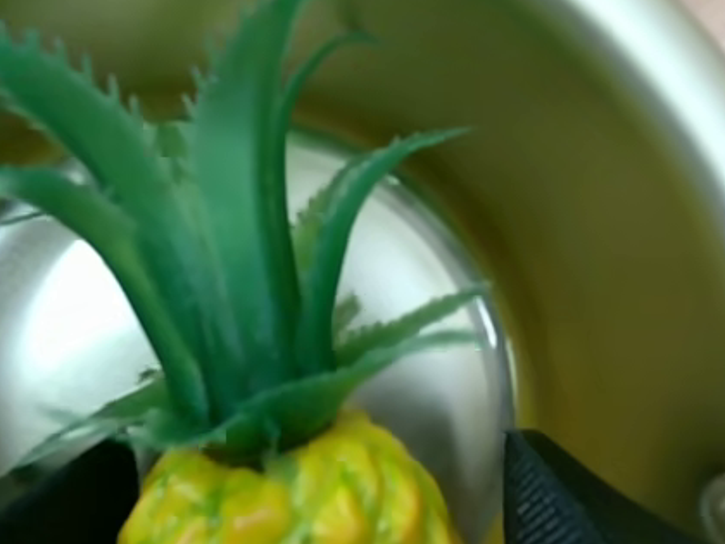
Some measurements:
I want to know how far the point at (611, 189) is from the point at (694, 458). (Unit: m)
0.043 m
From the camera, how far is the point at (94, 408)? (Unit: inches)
5.6 in
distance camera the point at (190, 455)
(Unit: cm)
9.1 cm
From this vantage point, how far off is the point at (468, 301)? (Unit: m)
0.147 m
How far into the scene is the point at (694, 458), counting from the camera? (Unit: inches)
3.9 in
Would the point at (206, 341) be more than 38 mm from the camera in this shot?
yes
